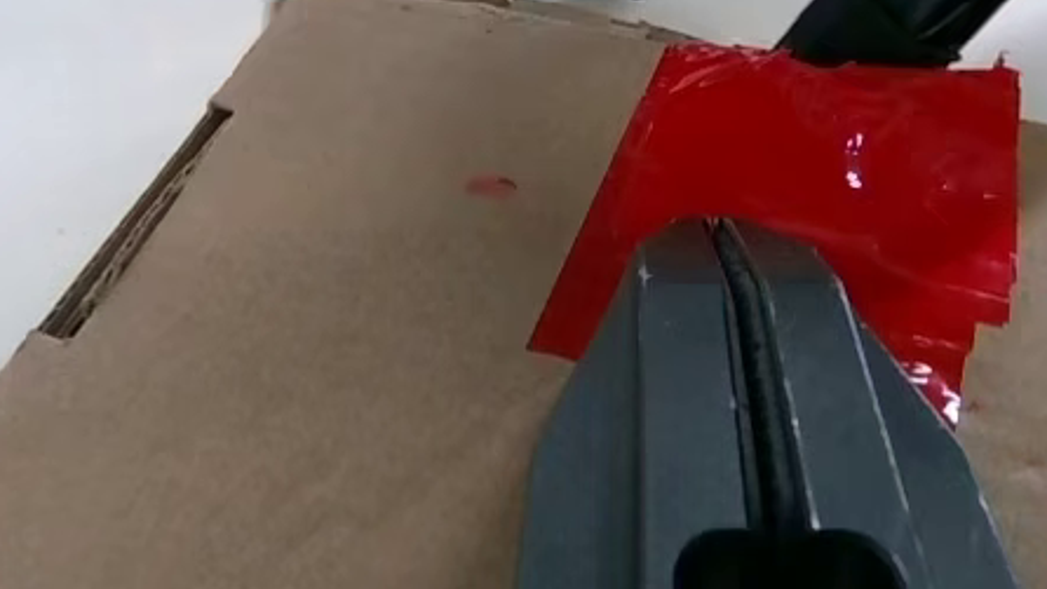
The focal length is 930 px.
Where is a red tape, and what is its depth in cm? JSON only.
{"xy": [834, 191], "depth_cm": 12.0}
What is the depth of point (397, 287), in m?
0.110
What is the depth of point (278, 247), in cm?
11.4
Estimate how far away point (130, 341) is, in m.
0.105
